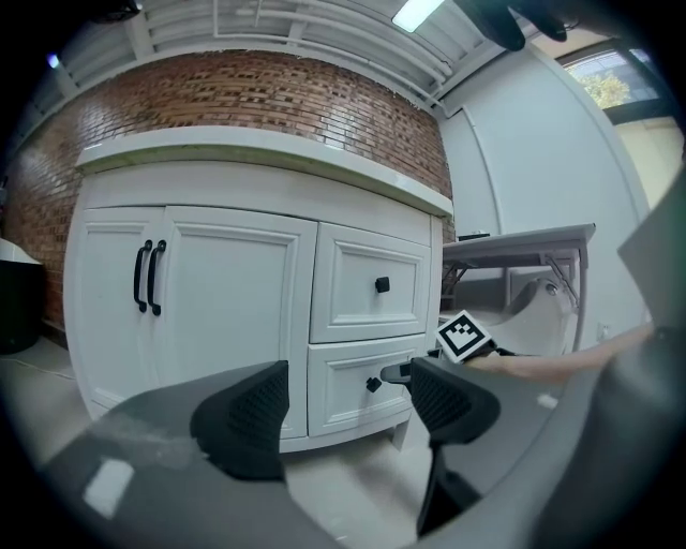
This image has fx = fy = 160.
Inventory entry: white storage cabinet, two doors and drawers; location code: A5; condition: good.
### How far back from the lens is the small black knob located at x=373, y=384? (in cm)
Approx. 29.9 centimetres

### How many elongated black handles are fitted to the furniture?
Two

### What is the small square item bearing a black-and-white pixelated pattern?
A fiducial marker

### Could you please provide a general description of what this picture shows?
The picture shows a fisheye view of a white cabinet with doors and drawers standing before a brick wall, with dark gripper fingers in the foreground and a person's arm reaching in from the right.

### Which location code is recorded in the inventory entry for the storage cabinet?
A5

